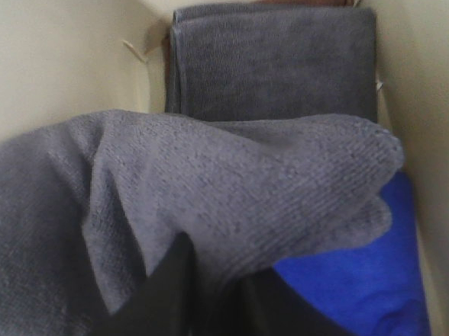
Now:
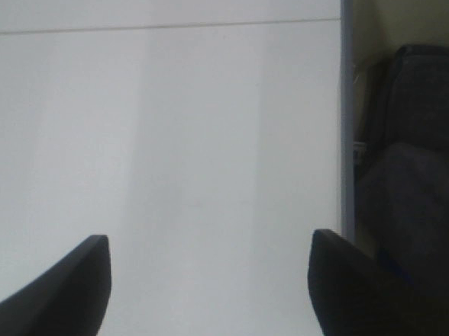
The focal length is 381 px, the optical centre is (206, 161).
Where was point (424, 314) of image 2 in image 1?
on the gripper
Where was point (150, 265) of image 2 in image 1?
out of view
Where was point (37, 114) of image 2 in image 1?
out of view
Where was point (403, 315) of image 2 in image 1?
on the gripper
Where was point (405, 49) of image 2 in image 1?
[174, 17]
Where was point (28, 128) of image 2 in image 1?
out of view
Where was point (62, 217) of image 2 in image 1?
out of view
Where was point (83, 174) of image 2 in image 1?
out of view
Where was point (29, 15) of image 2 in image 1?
out of view
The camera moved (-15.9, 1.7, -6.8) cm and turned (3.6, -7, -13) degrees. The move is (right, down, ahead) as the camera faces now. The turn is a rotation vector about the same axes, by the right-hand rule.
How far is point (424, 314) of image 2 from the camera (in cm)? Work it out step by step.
Same point in image 1: it moves with the camera, so can't triangulate
Depth by eye ≈ 7.4 cm
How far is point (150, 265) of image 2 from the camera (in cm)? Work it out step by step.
Same point in image 1: out of view, so can't triangulate
Depth by eye ≈ 44.5 cm
